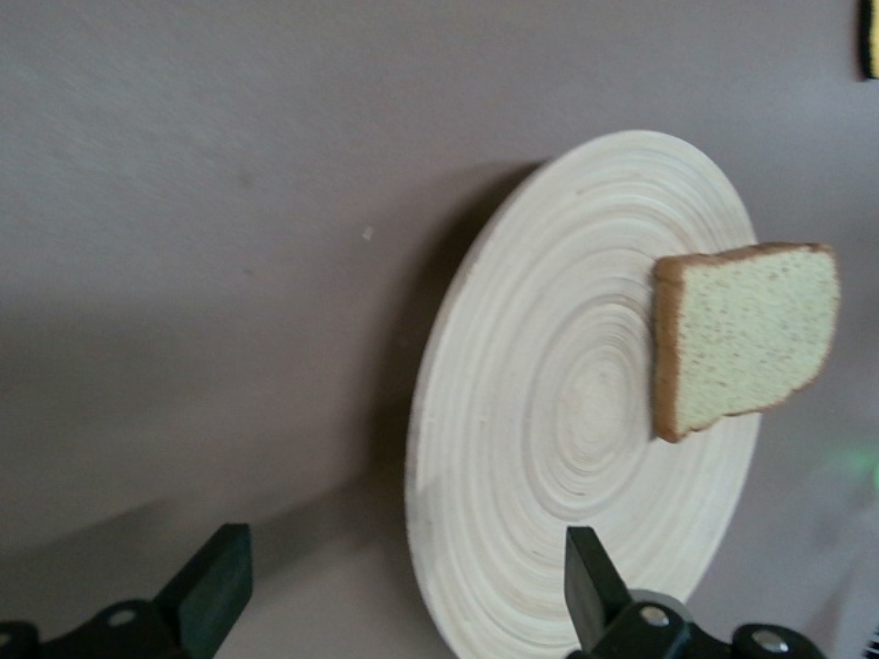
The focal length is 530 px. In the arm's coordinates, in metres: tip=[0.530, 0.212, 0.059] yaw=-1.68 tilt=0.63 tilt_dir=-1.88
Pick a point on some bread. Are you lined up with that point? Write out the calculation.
Bread: at (743, 316)
Spot straight below the gripper: (325, 464)
Gap right in the picture ≈ 0.258 m
Gap up in the picture ≈ 0.036 m
Picture right, in the arm's axes = (cos(yaw), sin(yaw)) = (cos(-1.68), sin(-1.68)) = (-0.109, -0.994)
Picture up, in the arm's axes = (-sin(yaw), cos(yaw)) = (0.994, -0.109)
Move = gap right * picture right + gap up * picture up = 0.258 * (-0.109, -0.994) + 0.036 * (0.994, -0.109) = (0.008, -0.260) m
Target = tip + move = (0.530, 0.212) + (0.008, -0.260) = (0.538, -0.048) m
Length of the move = sqrt(0.008^2 + (-0.260)^2) = 0.260 m
Lined up (within 0.02 m)? 0.260 >= 0.02, so no
